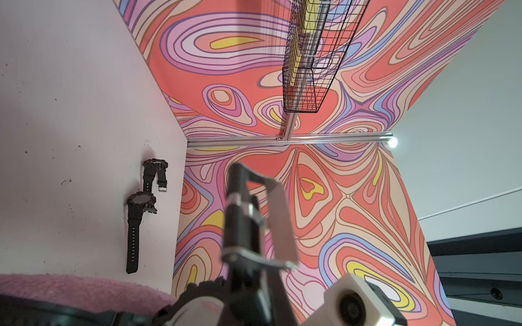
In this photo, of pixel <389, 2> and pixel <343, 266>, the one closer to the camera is pixel <389, 2>.
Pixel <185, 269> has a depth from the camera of 761 millimetres.
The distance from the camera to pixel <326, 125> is 934 millimetres.
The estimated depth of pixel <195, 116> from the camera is 810 millimetres.
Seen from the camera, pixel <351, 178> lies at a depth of 922 millimetres.
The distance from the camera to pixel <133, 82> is 480 millimetres.
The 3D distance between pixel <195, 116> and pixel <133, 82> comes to 332 millimetres.
